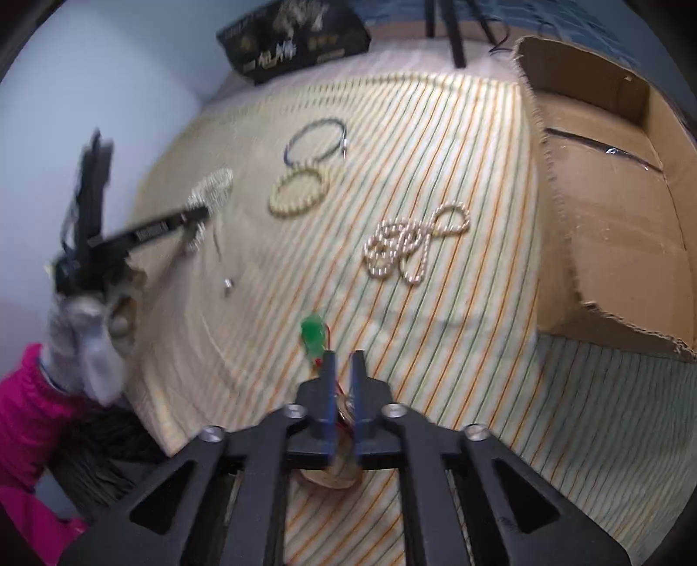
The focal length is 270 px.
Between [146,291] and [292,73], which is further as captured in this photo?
[292,73]

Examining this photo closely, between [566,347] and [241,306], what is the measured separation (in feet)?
0.759

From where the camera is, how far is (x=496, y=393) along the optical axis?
0.120 meters

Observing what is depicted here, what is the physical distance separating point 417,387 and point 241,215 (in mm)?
218

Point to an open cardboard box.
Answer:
[610,196]

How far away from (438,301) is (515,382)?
66mm

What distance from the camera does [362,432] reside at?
7.2cm

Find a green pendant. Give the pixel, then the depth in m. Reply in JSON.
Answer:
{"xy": [312, 333], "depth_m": 0.168}

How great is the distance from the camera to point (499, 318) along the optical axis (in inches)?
5.16

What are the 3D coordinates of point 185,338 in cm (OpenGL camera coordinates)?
(-15.5, -4.7, -22.8)

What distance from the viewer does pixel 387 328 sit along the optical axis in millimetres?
158

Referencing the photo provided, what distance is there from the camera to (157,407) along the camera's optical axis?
8.57 inches

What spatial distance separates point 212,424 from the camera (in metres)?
0.185

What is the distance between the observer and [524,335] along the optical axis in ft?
0.402

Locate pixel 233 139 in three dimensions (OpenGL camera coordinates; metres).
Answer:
(-0.154, 0.211, -0.312)

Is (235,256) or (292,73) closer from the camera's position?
(235,256)

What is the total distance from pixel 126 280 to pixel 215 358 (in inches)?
4.33

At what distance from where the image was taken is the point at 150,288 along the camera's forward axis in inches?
11.22

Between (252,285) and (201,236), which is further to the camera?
(201,236)
